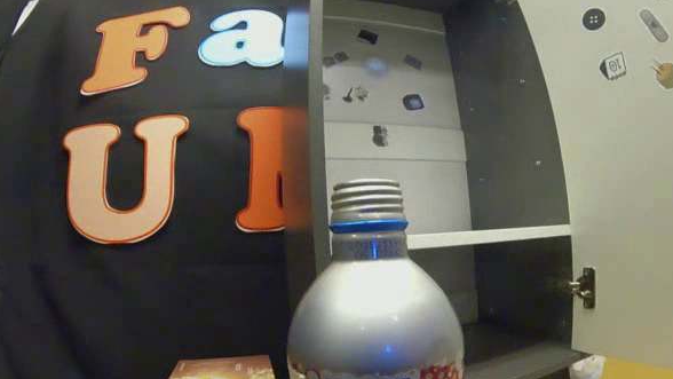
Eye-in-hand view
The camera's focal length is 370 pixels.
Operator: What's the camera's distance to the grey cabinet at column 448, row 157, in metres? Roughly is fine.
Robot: 0.68 m
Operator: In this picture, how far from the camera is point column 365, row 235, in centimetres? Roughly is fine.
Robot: 12 cm
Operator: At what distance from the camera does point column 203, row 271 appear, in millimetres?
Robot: 681 mm
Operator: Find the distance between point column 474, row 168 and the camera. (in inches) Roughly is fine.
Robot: 26 in
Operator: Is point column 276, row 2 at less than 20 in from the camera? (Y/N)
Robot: N
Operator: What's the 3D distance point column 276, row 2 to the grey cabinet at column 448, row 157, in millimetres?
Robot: 676 mm
